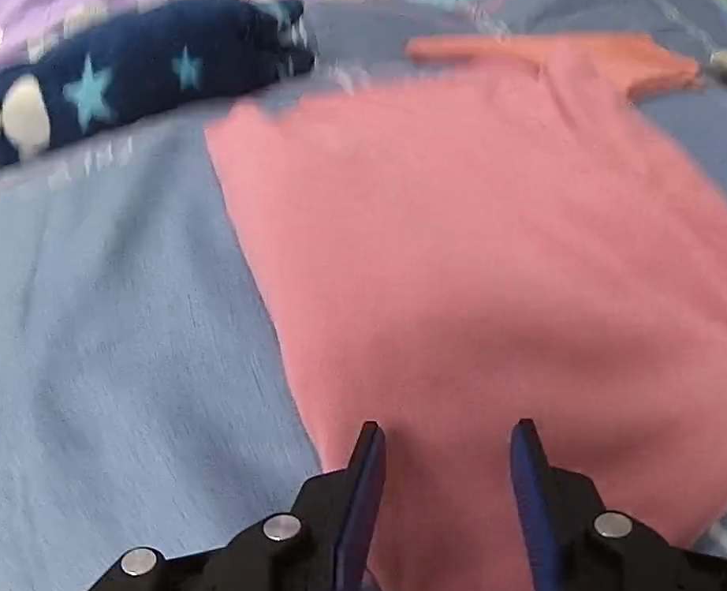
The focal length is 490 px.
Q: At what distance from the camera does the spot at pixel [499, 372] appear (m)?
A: 0.133 m
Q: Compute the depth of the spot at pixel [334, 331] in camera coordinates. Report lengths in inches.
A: 5.5 in
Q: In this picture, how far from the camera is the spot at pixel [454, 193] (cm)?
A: 18.8 cm
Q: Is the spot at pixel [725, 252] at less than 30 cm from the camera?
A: yes
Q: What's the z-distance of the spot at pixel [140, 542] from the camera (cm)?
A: 11.8 cm
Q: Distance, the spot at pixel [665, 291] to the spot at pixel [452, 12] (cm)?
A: 69.6 cm
